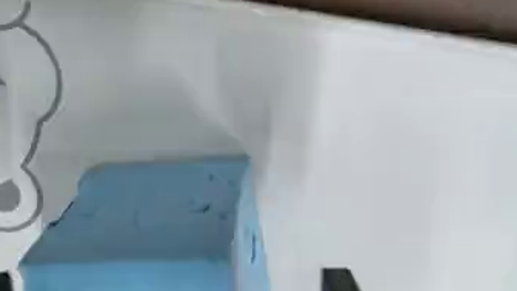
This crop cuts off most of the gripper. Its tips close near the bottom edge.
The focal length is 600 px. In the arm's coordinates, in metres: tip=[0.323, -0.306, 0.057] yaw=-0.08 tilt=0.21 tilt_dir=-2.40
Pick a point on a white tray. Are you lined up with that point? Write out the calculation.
White tray: pixel (436, 151)
Where the gripper would land: (172, 283)
Error right in the picture ≈ 0.077 m
Error up in the picture ≈ 0.018 m
Picture right, in the arm's axes = (cos(yaw), sin(yaw)) = (cos(-0.08), sin(-0.08)) = (0.997, -0.080)
Picture up, in the arm's axes = (-sin(yaw), cos(yaw)) = (0.080, 0.997)
Move = error right × picture right + error up × picture up = 0.077 × (0.997, -0.080) + 0.018 × (0.080, 0.997) = (0.078, 0.012) m
New position = tip + move = (0.323, -0.306) + (0.078, 0.012) = (0.401, -0.294) m
Distance to move = √(0.078² + 0.012²) = 0.079 m
Lined up (within 0.02 m)? 0.079 ≥ 0.02, so no
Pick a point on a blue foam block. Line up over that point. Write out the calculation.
Blue foam block: pixel (150, 282)
Where the gripper would land: (172, 283)
Error right in the picture ≈ -0.003 m
Error up in the picture ≈ 0.007 m
Picture right, in the arm's axes = (cos(yaw), sin(yaw)) = (cos(-0.08), sin(-0.08)) = (0.997, -0.080)
Picture up, in the arm's axes = (-sin(yaw), cos(yaw)) = (0.080, 0.997)
Move = error right × picture right + error up × picture up = -0.003 × (0.997, -0.080) + 0.007 × (0.080, 0.997) = (-0.002, 0.007) m
New position = tip + move = (0.323, -0.306) + (-0.002, 0.007) = (0.321, -0.299) m
Distance to move = √((-0.002)² + 0.007²) = 0.007 m
Lined up already (within 0.02 m)? 0.007 < 0.02, so yes
